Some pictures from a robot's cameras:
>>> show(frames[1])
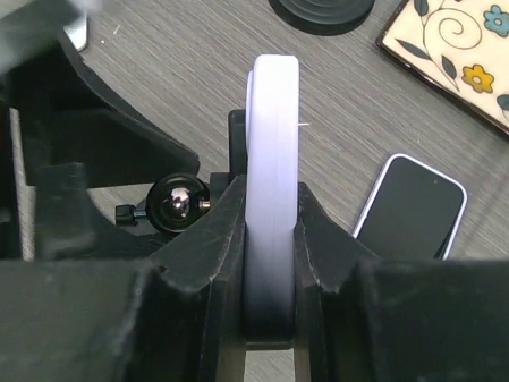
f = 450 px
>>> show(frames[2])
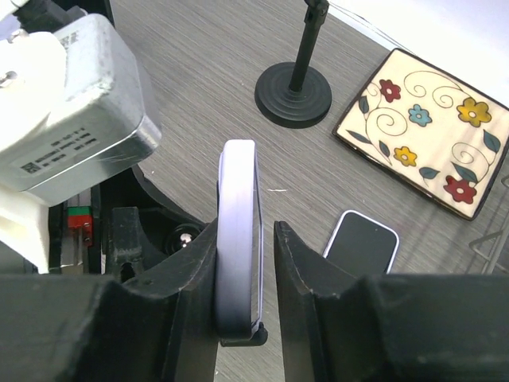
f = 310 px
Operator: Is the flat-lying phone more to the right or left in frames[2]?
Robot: Right.
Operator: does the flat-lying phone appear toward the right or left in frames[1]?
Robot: Right.
